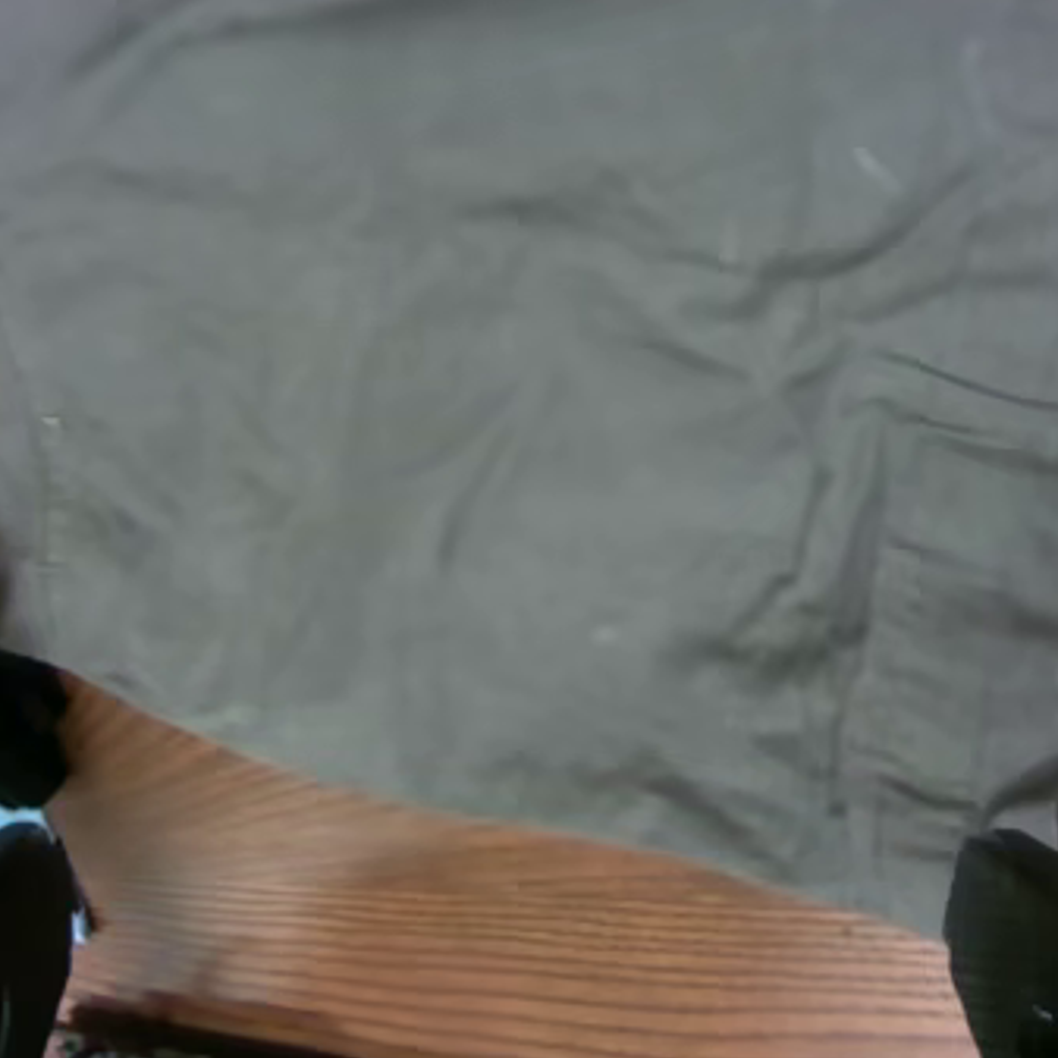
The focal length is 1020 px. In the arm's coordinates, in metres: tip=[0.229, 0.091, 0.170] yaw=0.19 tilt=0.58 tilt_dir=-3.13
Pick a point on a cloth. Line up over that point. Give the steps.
Cloth: pixel (563, 312)
Where the gripper would land: (925, 456)
Offset right in the image ≈ -0.099 m
Offset up in the image ≈ 0.024 m
Image right, in the arm's axes = (cos(yaw), sin(yaw)) = (cos(0.19), sin(0.19)) = (0.982, 0.189)
Image up, in the arm's axes = (-sin(yaw), cos(yaw)) = (-0.189, 0.982)
Move = offset right × image right + offset up × image up = -0.099 × (0.982, 0.189) + 0.024 × (-0.189, 0.982) = (-0.102, 0.005) m
Target = tip + move = (0.229, 0.091) + (-0.102, 0.005) = (0.127, 0.096) m
Length of the move = √((-0.102)² + 0.005²) = 0.102 m
Lined up before the move (within 0.02 m)? 0.102 ≥ 0.02, so no
